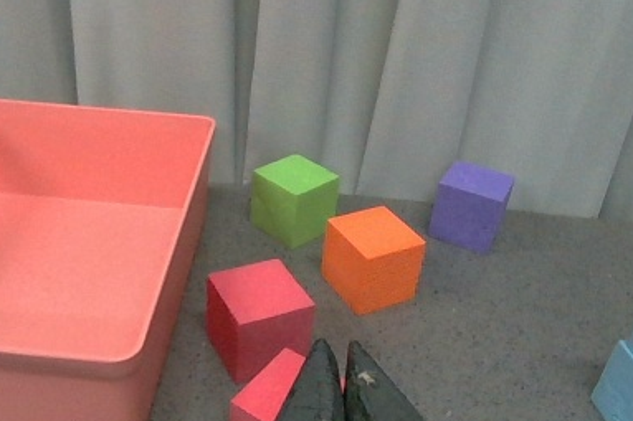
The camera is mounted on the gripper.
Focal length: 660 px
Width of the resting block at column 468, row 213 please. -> Probably around 64 millimeters.
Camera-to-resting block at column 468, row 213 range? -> Maybe 631 millimeters.
